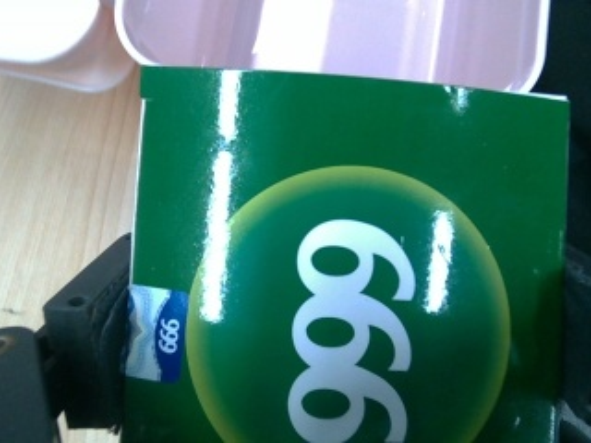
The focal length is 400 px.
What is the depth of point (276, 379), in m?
0.068
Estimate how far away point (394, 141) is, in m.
0.069
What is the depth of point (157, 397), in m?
0.069
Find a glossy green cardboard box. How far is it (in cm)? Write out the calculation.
Location: (346, 290)
Endpoints: (134, 253), (562, 268)
Size in the image = sqrt((562 - 134)^2 + (268 - 253)^2) = 428 px
True size: about 7.5 cm
Distance from the camera = focal length * true size / size in the image = 400 * 7.5 / 428 = 7.0 cm
